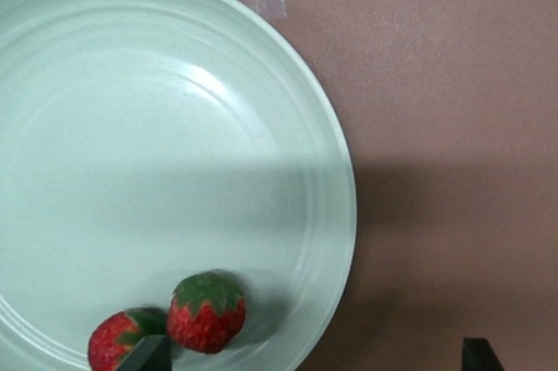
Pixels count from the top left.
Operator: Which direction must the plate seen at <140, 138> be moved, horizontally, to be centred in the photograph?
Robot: right
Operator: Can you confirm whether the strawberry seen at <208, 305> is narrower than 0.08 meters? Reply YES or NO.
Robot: YES
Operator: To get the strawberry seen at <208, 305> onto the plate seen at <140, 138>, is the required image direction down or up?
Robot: up
